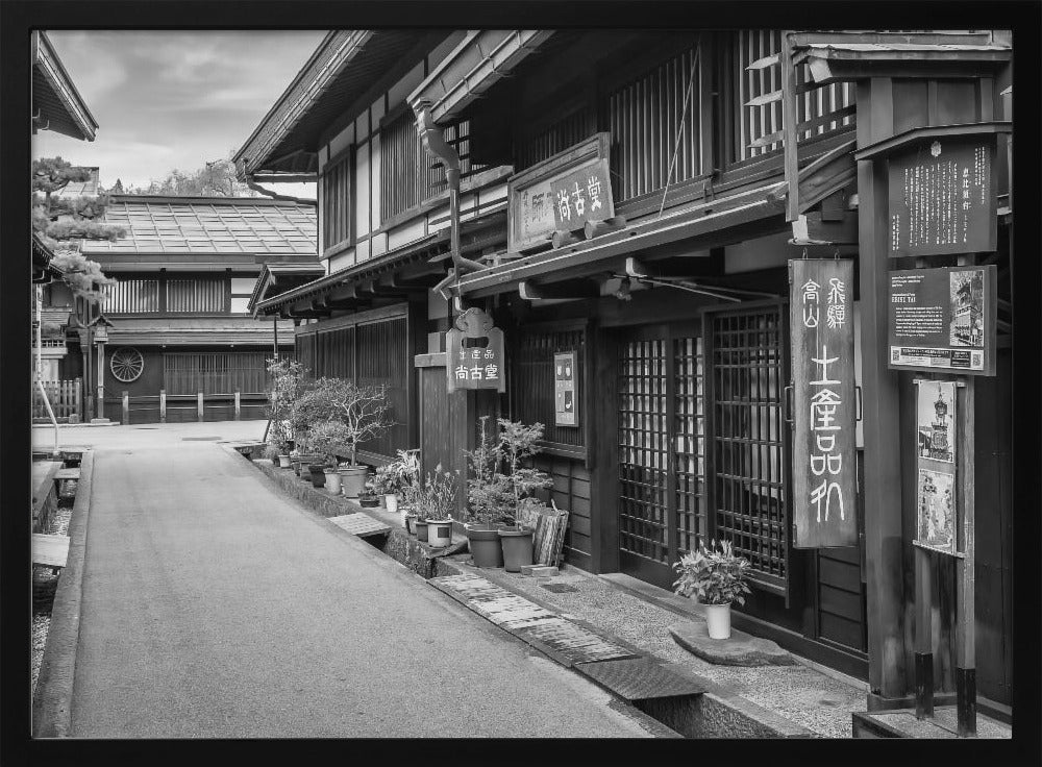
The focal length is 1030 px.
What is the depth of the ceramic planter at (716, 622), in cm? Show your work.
Edges: (717, 604), (717, 640)
Actual span ≈ 28.5 cm
Span in the image = 640 - 604 = 36 px
Depth = focal length × actual span / span in the image = 1030 × 28.5 / 36 = 815.4 cm
